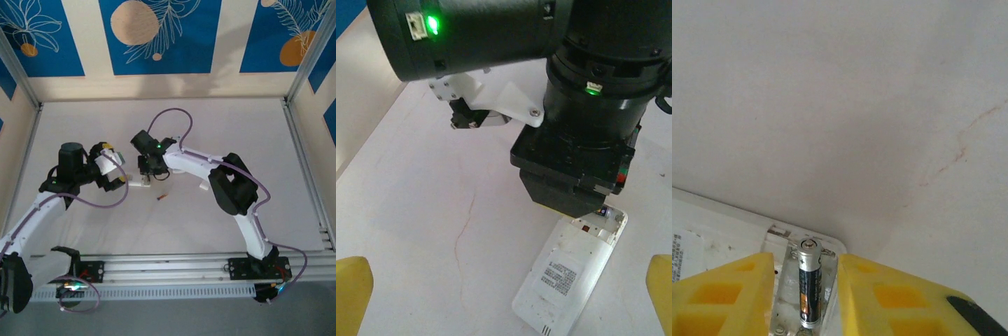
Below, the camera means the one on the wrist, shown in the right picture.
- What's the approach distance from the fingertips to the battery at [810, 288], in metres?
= 0.008
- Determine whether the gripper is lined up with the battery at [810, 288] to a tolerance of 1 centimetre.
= No
